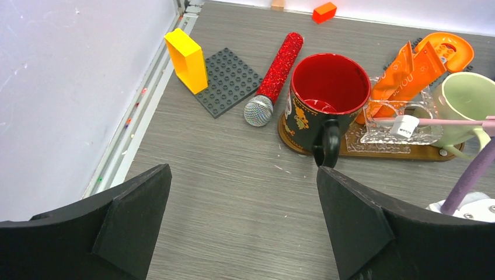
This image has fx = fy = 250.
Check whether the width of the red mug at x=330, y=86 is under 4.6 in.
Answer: yes
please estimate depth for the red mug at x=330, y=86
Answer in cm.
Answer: 39.6
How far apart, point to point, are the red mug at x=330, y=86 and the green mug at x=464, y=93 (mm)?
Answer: 203
